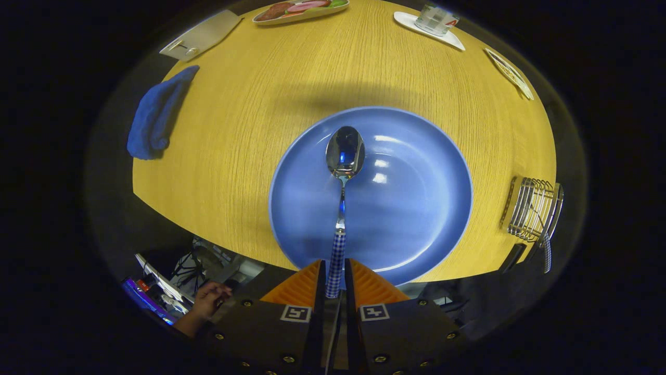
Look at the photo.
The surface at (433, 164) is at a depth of 154 mm.
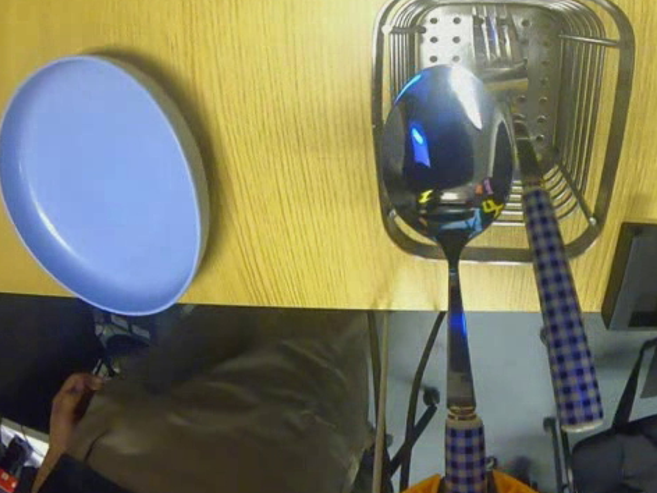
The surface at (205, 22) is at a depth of 237 mm.
